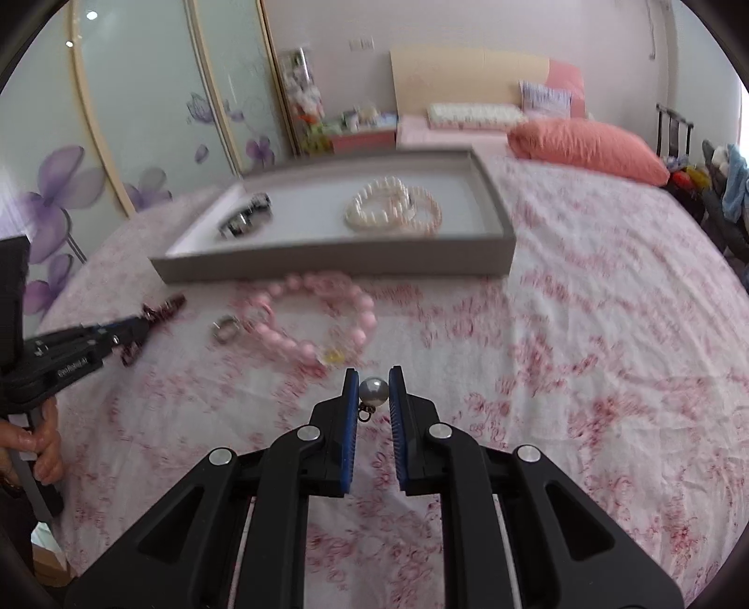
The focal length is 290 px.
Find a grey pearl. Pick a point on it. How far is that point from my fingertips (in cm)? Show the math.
Where the fingertips would meet: at (376, 383), depth: about 12.9 cm
Grey pearl: at (373, 389), depth: about 11.7 cm
Forward = object depth - fingertip depth = 11.7 - 12.9 = -1.2 cm
Right of the fingertips: about -0.1 cm
Down from the fingertips: about -0.1 cm
Distance = sqrt(forward^2 + right^2 + down^2) = sqrt((-1.2)^2 + (-0.1)^2 + (-0.1)^2) = 1.2 cm
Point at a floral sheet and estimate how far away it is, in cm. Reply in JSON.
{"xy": [607, 354], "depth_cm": 13.0}
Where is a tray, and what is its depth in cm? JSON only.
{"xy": [469, 246], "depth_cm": 16.9}
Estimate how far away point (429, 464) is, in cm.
6.8
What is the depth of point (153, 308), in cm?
22.1
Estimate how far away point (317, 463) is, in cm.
6.8
